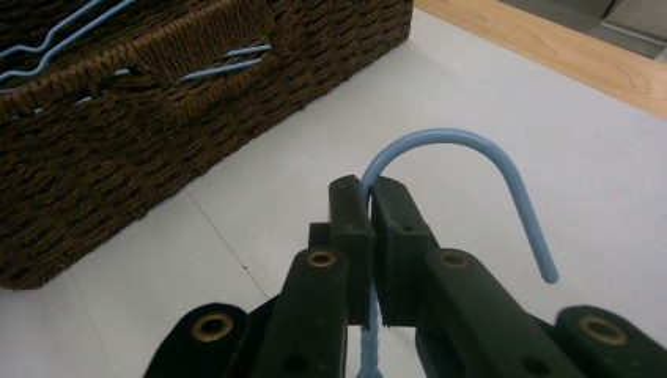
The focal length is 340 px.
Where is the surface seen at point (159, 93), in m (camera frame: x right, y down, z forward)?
(-0.099, -0.054, 0.195)

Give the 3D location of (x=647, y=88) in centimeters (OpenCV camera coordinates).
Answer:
(27.7, -8.7, 29.9)

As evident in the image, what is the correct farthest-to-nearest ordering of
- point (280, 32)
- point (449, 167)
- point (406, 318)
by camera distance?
point (449, 167) > point (280, 32) > point (406, 318)

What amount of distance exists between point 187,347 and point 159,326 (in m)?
0.185

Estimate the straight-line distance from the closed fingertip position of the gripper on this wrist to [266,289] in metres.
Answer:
0.126

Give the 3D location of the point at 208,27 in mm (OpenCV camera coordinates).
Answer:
(-70, -91, 192)

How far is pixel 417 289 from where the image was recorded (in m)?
0.076

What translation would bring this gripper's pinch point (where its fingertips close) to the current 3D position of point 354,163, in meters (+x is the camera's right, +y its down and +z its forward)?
(0.008, -0.026, 0.147)

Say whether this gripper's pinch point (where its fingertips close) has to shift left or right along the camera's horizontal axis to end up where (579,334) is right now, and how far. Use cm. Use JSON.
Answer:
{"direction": "right", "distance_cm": 3.0}

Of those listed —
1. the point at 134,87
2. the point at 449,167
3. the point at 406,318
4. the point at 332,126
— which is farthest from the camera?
the point at 332,126

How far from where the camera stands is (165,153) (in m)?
0.235

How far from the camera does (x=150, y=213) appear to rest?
0.250 metres

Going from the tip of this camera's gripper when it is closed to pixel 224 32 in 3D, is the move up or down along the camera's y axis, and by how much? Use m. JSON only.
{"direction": "up", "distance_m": 0.098}

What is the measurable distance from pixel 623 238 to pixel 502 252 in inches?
2.94

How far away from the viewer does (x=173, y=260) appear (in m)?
0.229

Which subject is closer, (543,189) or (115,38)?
(543,189)

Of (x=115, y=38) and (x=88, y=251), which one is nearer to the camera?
(x=88, y=251)

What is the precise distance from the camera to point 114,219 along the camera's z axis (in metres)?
0.233

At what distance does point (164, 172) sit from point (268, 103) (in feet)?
0.300

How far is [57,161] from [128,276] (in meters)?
0.085

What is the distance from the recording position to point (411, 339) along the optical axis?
0.625 ft

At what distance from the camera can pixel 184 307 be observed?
211 mm

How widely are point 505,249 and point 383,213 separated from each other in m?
0.162

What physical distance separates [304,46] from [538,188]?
0.642 feet

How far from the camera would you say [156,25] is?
0.383 m

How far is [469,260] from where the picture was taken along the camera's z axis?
2.79 inches

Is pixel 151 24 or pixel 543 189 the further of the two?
pixel 151 24
